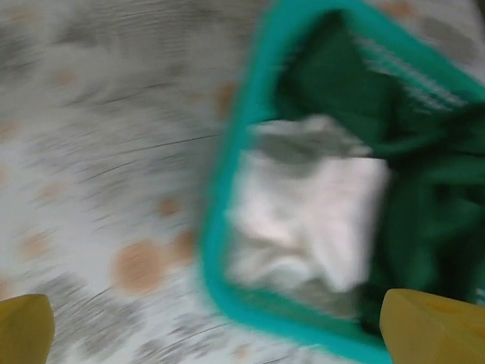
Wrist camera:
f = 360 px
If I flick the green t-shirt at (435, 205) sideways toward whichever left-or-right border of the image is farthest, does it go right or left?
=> left
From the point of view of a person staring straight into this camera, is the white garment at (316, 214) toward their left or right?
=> left
